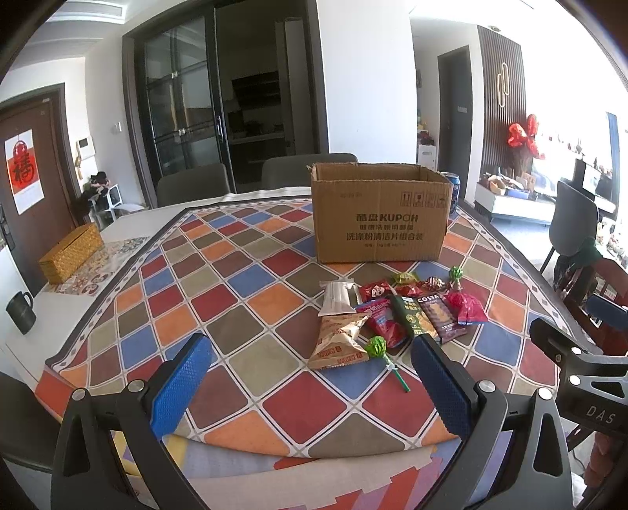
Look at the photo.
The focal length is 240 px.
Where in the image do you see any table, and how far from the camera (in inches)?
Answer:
(251, 365), 10.4 inches
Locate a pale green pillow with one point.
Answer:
Not found
